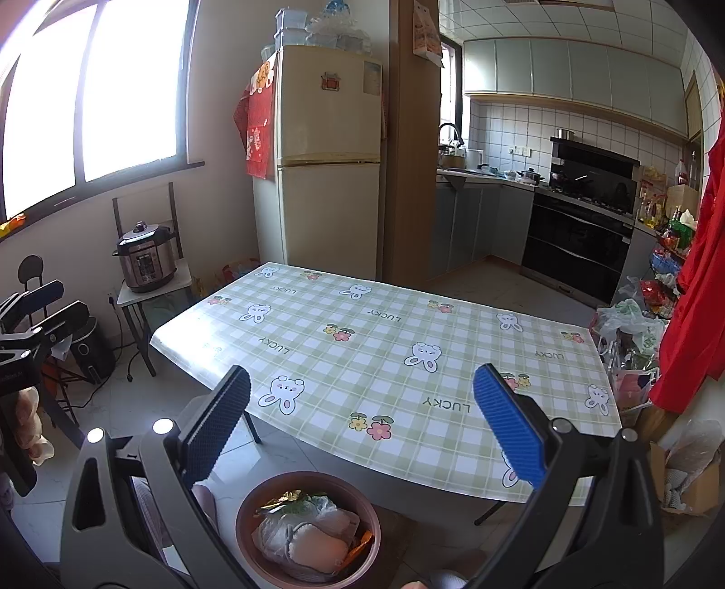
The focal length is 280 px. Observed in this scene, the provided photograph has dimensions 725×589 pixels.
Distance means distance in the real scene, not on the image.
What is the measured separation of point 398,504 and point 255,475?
482 mm

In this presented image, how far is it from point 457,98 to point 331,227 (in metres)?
2.28

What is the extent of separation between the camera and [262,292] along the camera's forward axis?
86.5 centimetres

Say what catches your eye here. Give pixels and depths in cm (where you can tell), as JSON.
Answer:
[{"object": "brown round bin", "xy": [308, 530]}, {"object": "table", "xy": [385, 345], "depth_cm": 64.8}, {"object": "cardboard box", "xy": [684, 480]}]

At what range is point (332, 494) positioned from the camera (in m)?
0.45

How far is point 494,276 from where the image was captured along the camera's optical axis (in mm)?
2123

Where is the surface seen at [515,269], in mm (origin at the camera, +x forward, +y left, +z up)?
(2210, -1354, 189)

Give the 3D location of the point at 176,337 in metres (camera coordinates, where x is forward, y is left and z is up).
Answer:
(0.634, 0.511, -0.128)

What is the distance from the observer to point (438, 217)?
5.458 feet

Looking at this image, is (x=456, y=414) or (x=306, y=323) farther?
(x=306, y=323)

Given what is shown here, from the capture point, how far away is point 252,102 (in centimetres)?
104.2

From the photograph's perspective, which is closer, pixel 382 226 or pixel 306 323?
pixel 306 323

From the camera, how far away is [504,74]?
1.75m

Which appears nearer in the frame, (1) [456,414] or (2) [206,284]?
(1) [456,414]

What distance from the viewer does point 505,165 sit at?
7.994 feet

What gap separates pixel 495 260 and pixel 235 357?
238.4 centimetres

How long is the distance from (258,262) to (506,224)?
1.99 metres

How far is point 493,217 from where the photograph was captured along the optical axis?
7.070 feet
